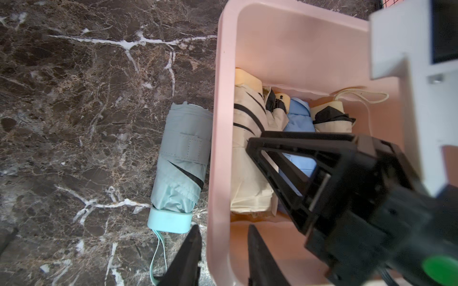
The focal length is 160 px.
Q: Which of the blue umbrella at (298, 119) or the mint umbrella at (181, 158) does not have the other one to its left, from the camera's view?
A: the mint umbrella
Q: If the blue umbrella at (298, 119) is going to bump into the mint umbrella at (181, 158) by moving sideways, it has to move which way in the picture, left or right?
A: left
